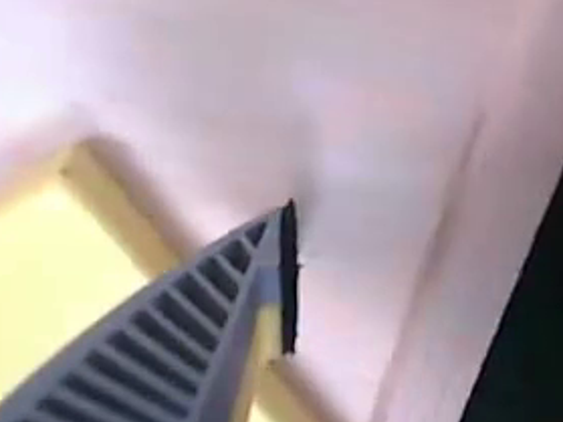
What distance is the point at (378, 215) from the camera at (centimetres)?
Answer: Depth: 12.1 cm.
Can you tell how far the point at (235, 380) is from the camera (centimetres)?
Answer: The depth is 10.3 cm.
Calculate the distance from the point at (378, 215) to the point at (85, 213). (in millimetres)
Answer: Around 38 mm.
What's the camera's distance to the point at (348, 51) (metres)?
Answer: It's roughly 0.110 m from the lens.
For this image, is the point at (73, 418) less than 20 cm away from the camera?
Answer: yep
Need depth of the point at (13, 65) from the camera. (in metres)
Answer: Its depth is about 0.114 m.
